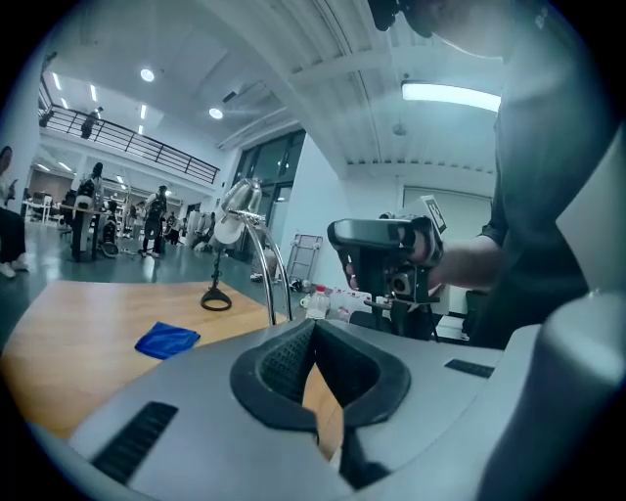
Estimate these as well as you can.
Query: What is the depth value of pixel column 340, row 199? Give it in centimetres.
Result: About 276.6 cm from the camera.
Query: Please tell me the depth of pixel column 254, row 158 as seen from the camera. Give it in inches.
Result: 173.4 in, roughly.
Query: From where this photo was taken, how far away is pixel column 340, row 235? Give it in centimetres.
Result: Estimated at 14.5 cm.
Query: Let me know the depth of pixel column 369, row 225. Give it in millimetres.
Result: Looks like 148 mm.
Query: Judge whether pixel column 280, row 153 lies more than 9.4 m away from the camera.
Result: no
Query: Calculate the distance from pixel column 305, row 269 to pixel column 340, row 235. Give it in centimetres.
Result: They're about 276.8 cm apart.
